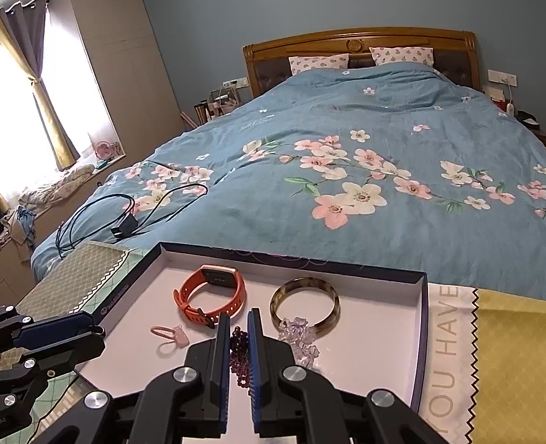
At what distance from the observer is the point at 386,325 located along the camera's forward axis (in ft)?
0.71

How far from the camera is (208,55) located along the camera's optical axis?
2.28 meters

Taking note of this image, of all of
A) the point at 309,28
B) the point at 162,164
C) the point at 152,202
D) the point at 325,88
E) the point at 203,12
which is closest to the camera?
the point at 152,202

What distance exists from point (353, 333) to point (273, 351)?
0.495 feet

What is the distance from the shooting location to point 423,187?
54.9 cm

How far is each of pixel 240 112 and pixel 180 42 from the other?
1539 millimetres

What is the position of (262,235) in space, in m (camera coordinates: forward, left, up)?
(0.482, 0.018, -0.023)

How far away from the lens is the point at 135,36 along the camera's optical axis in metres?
2.10

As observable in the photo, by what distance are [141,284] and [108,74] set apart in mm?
2474

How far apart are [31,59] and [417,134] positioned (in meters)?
2.78

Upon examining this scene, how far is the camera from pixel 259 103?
157.1 centimetres

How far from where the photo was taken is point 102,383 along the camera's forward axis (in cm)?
20.1

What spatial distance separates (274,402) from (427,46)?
216.0 centimetres

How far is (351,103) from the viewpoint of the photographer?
3.808ft

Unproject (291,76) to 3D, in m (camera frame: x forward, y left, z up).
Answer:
(1.963, -0.167, 1.100)

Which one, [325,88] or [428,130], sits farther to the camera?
[325,88]

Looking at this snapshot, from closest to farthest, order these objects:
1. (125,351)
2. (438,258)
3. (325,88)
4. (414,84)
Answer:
(125,351), (438,258), (414,84), (325,88)

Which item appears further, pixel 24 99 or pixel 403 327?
pixel 24 99

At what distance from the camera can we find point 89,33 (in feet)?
5.47

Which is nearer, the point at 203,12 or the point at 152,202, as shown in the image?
the point at 152,202

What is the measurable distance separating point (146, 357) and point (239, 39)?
2529 mm

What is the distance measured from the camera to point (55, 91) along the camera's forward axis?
5.813 feet

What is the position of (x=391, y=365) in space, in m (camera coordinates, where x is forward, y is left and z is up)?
(0.185, -0.094, -0.106)
